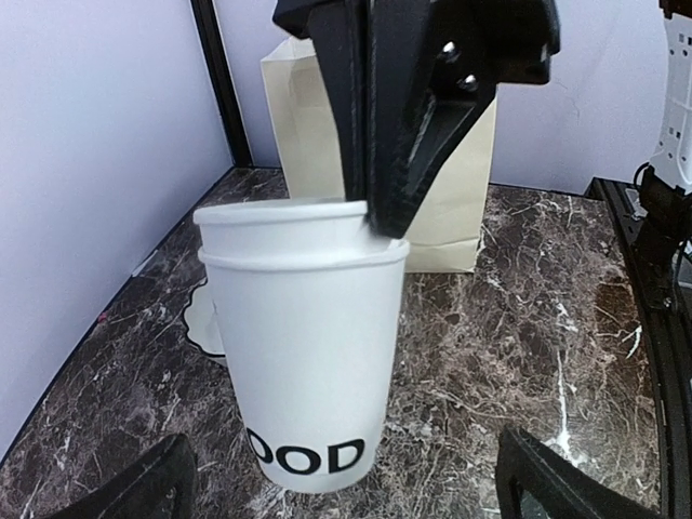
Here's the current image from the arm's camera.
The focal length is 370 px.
Input: Check: the cups at column 308, row 357 nearer than 5 centimetres to camera?
Output: no
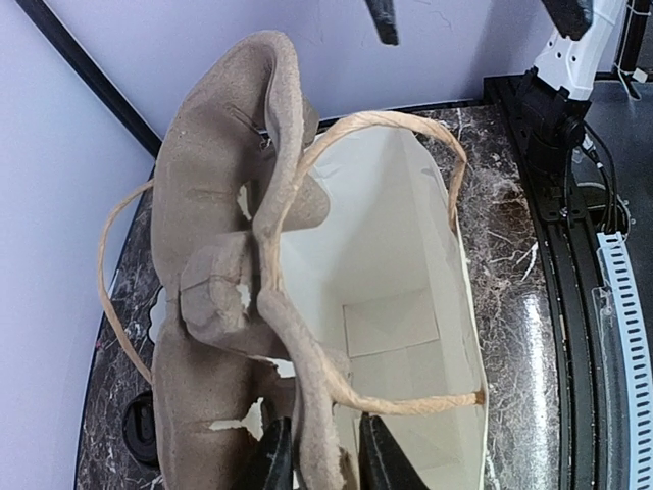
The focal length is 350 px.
Input: Check: the carrier at column 219, row 204 nearer than 20 centimetres to camera?
Output: yes
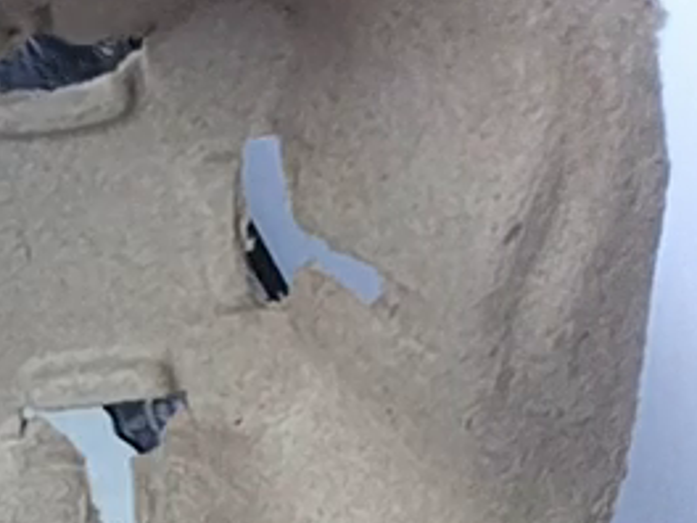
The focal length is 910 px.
Input: Check: the carrier at column 85, row 215 nearer than 7 centimetres to camera?
Output: no
